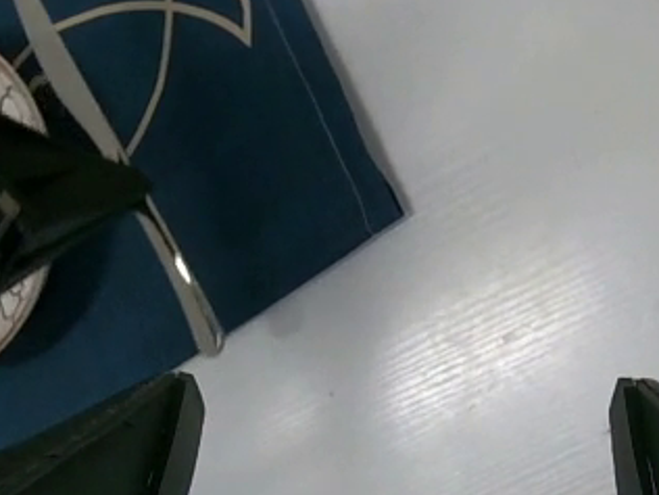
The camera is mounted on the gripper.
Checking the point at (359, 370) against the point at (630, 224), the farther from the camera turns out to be the point at (359, 370).
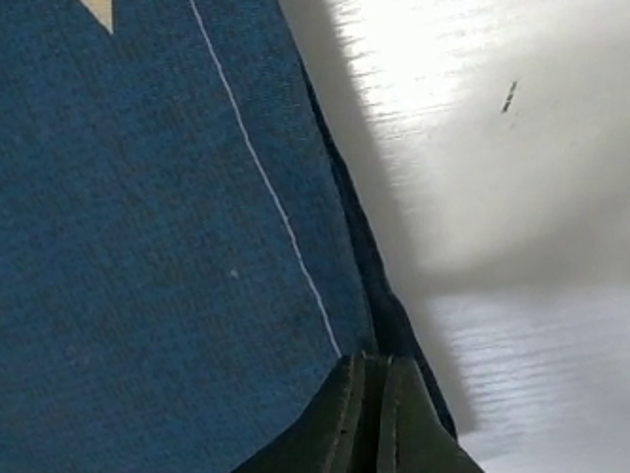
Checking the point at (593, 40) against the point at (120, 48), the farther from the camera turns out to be the point at (120, 48).
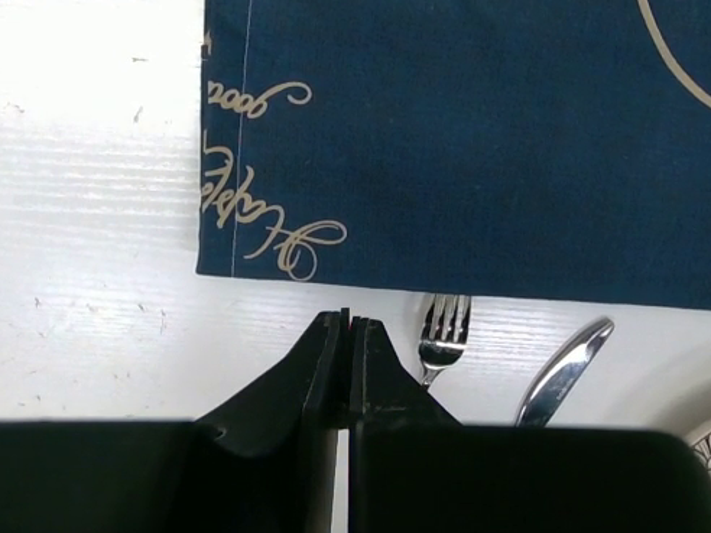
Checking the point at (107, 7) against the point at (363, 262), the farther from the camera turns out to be the point at (363, 262).
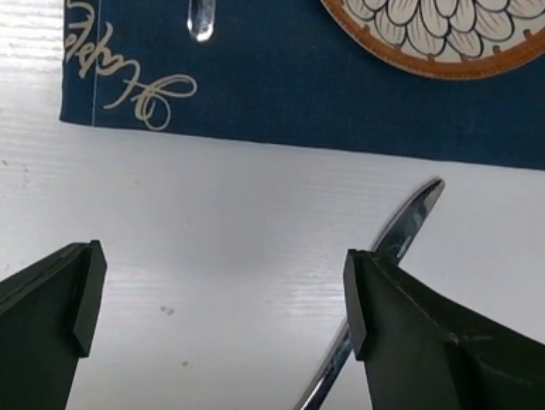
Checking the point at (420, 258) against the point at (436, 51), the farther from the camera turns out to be the point at (420, 258).
